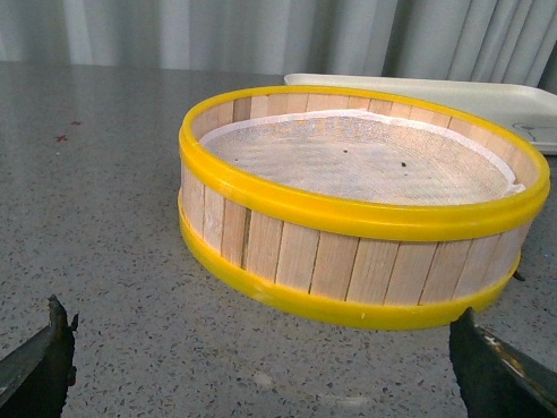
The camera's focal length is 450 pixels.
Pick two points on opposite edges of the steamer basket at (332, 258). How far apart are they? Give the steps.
True size ≈ 17.8 cm
Opposite edges: (182, 179), (524, 236)
Apparent size = √((524 − 182)² + (236 − 179)²) = 347 px
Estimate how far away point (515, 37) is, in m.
0.686
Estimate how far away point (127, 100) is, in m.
0.562
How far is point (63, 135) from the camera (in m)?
0.439
